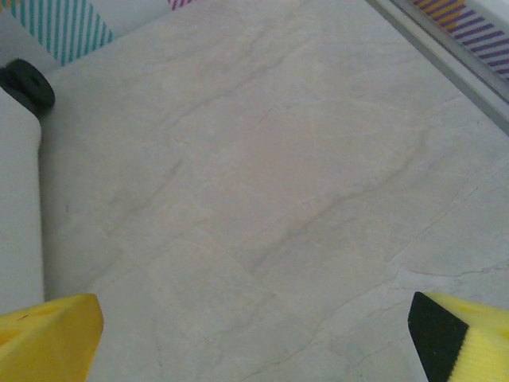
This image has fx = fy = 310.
From the fingertips, the distance to the luggage at [17, 216] comes to 24.8 cm.
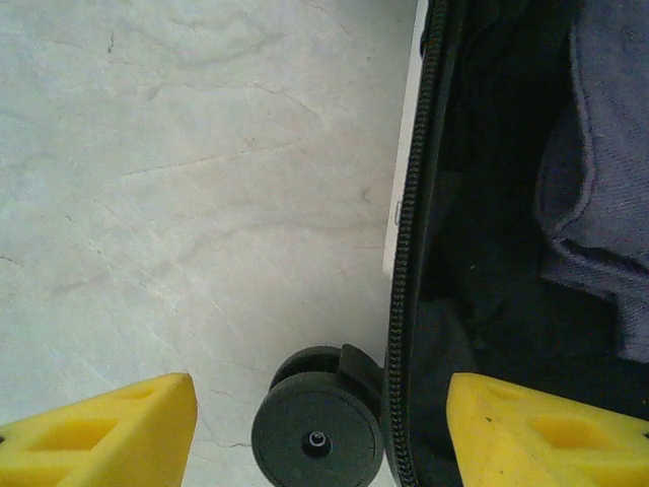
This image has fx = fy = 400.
From the fingertips, the distance to the black wheel at [317, 434] comes to 8.5 cm.
